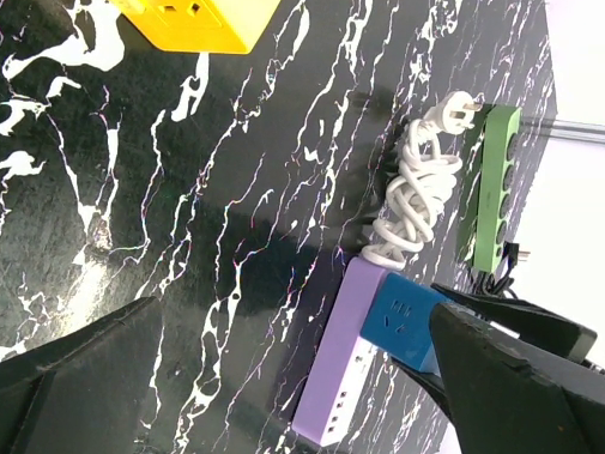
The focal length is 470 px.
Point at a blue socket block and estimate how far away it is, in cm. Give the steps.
Position in the image: (394, 326)
Opposite edges: (396, 359), (426, 287)
Span in pixels = sqrt((426 - 396)^2 + (359 - 287)^2) = 78 px
True span ≈ 6.0 cm
Depth = focal length * true span / span in pixels = 470 * 6.0 / 78 = 36.2 cm
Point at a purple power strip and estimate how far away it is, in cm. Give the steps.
Position in the image: (331, 394)
Opposite edges: (314, 443), (376, 266)
Span in pixels = sqrt((376 - 314)^2 + (443 - 266)^2) = 188 px
True span ≈ 15.7 cm
Depth = focal length * true span / span in pixels = 470 * 15.7 / 188 = 39.2 cm
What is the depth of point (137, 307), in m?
0.129
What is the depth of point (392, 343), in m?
0.362
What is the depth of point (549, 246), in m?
0.915
